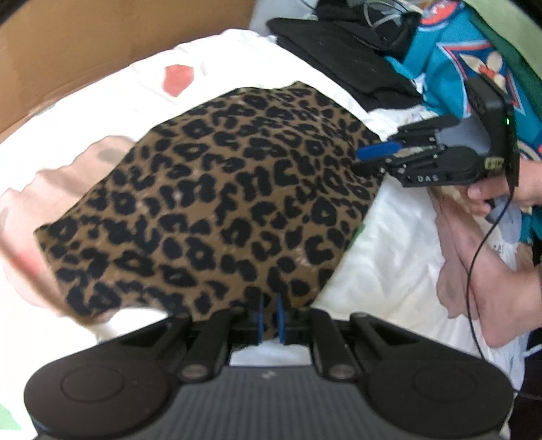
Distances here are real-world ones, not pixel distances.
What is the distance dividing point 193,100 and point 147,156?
0.445 ft

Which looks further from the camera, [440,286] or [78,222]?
[440,286]

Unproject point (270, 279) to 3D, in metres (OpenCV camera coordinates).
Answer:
(0.000, 0.032, 0.177)

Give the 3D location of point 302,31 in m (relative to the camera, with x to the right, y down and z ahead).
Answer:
(0.067, -0.415, 0.382)

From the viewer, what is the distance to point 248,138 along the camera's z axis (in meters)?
0.209

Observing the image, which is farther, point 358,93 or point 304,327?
point 358,93

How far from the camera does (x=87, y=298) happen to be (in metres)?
0.147

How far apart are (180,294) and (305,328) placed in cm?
10.0

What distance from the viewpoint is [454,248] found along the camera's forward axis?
0.271 metres

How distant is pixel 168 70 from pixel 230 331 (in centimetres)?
36.9

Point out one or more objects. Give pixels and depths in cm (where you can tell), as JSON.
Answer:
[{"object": "leopard-print garment", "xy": [220, 203], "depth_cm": 18.2}, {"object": "teal printed garment", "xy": [457, 68]}, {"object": "bare leg", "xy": [491, 287]}, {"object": "white bedsheet", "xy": [389, 253], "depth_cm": 23.0}]

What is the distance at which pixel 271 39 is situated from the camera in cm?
39.5

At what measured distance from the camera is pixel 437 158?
190 millimetres

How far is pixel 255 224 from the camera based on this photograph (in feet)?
0.616

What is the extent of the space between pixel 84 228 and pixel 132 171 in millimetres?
63

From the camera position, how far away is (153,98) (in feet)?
0.851

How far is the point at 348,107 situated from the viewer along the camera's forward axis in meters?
0.331

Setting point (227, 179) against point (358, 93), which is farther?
point (358, 93)
